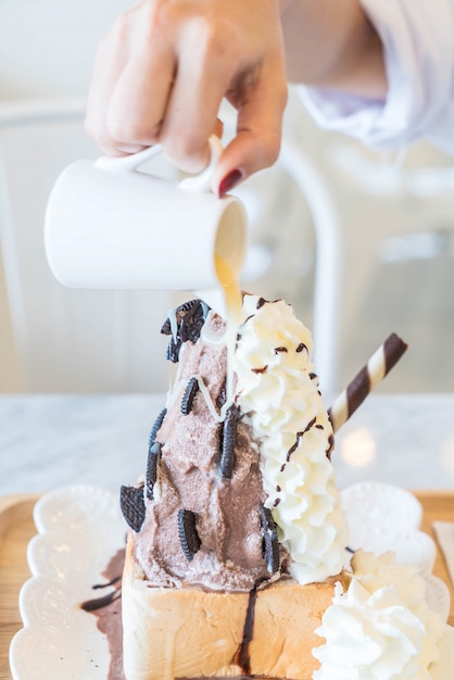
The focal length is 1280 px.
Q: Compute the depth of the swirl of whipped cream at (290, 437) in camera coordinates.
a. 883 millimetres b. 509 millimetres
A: b
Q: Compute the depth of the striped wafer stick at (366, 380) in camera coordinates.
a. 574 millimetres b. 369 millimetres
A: a
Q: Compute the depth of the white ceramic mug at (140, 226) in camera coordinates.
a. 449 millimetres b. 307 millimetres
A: a
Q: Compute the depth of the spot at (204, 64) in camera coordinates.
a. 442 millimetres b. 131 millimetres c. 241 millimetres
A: a
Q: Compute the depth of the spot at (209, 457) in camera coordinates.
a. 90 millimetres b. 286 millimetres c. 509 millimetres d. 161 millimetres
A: c
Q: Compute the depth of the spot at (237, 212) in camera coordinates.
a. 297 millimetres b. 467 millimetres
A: b
